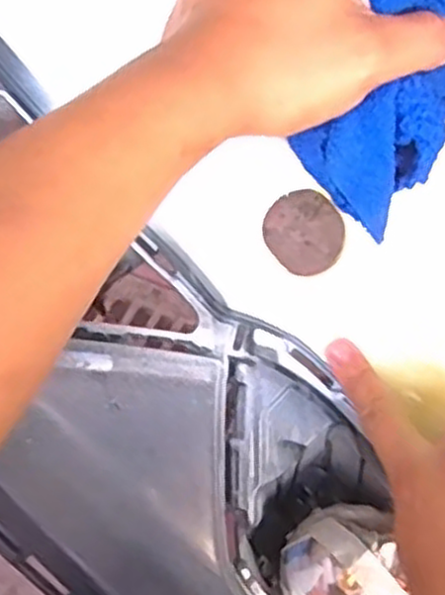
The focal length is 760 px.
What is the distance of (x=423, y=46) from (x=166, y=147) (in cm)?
12.7

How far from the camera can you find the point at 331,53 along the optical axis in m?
0.32

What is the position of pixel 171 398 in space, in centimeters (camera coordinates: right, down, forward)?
(-2.7, 5.4, 40.4)

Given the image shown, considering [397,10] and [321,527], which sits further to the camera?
[321,527]

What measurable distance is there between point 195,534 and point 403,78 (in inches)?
10.46

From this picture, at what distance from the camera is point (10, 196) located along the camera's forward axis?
0.914 ft

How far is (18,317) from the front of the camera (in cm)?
26.6

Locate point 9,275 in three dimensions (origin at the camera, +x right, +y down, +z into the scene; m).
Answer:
(-0.073, -0.007, 0.268)

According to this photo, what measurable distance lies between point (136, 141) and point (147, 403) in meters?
0.15

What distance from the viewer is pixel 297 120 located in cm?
33.9

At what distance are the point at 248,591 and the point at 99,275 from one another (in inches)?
9.81

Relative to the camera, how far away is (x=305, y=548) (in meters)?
0.46

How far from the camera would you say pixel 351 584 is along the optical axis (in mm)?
430

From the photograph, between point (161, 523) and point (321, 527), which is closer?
point (161, 523)

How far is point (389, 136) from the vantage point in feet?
1.17

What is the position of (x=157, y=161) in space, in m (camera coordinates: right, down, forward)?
(-0.025, -0.053, 0.308)

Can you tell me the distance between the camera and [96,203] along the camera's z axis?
0.953ft

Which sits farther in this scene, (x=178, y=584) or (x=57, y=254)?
(x=178, y=584)

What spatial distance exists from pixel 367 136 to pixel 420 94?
0.103ft

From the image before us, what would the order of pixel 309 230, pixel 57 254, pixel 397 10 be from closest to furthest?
pixel 57 254, pixel 397 10, pixel 309 230

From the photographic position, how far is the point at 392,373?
0.41 metres

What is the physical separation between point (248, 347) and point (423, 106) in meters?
0.15

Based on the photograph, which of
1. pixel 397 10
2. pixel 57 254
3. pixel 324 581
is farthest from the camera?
pixel 324 581
